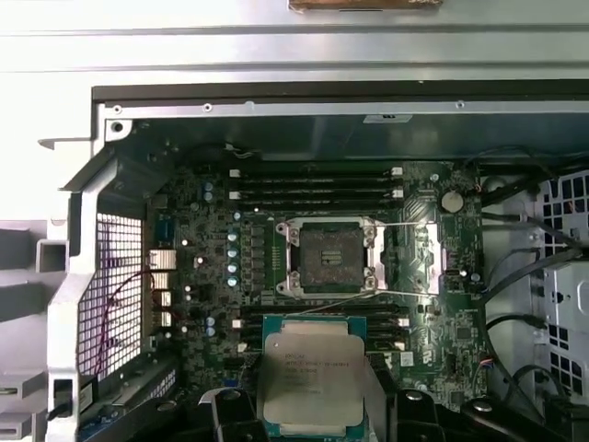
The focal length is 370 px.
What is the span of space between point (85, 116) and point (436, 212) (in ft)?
0.958

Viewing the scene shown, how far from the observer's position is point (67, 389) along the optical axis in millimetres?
191

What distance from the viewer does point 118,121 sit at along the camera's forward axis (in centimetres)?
20.0

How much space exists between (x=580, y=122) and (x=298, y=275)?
9.44 inches

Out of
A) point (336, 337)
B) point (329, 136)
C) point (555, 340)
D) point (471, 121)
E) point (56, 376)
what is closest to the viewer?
point (336, 337)

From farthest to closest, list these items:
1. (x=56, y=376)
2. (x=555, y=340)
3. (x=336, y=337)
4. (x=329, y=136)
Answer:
(x=555, y=340) → (x=329, y=136) → (x=56, y=376) → (x=336, y=337)

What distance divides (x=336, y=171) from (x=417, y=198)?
3.17 inches

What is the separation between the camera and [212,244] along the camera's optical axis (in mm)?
343

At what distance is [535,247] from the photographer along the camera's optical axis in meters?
0.353

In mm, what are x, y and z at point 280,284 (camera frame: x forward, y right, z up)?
(338, -11, -56)

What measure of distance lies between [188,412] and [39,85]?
0.409m

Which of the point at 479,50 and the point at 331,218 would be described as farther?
the point at 479,50

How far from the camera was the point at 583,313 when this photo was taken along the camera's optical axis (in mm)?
256

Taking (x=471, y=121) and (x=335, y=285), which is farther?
(x=335, y=285)

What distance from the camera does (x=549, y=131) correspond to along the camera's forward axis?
0.843ft

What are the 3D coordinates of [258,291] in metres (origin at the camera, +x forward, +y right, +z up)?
(0.340, -0.032, -0.062)

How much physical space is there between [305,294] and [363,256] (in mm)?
65

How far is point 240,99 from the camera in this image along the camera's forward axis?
19.8cm

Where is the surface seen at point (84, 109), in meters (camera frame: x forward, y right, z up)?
(0.197, -0.114, 0.063)

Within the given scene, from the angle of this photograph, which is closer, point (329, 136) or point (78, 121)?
point (78, 121)

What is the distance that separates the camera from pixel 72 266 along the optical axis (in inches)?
8.17

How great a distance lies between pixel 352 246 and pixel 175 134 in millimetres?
180

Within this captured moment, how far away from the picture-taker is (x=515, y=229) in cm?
35.6
